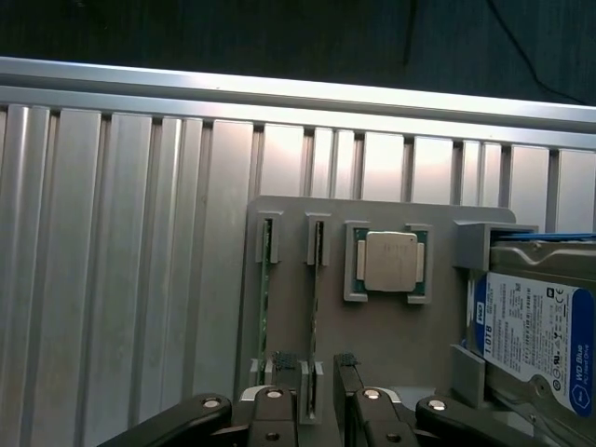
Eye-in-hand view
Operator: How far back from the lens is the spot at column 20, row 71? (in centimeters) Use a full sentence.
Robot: Relative to the camera, the spot at column 20, row 71 sits at a depth of 28 centimeters.
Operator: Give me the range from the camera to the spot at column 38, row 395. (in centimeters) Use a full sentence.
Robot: Along the camera's viewing axis, the spot at column 38, row 395 is 28 centimeters out.
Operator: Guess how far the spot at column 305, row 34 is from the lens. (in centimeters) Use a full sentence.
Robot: The estimated depth of the spot at column 305, row 34 from the camera is 115 centimeters.
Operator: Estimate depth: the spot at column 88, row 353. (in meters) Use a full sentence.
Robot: Relative to the camera, the spot at column 88, row 353 sits at a depth of 0.28 meters.
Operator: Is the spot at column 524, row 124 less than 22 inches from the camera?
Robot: Yes
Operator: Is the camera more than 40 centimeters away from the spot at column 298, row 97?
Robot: No
